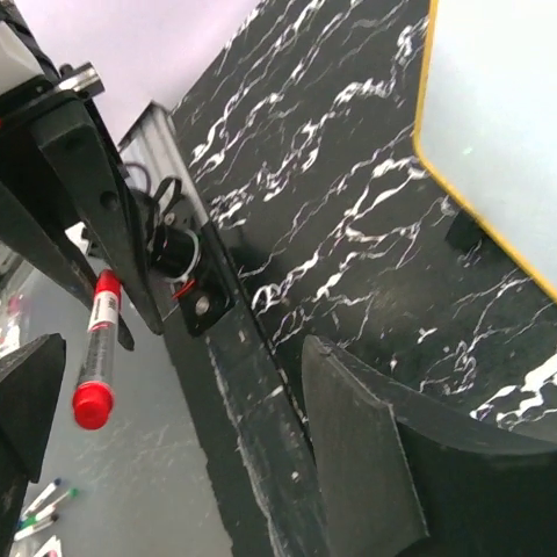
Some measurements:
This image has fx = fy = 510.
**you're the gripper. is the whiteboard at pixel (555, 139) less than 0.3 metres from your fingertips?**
yes

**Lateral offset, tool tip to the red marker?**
0.020 metres left

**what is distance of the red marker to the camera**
0.123 metres

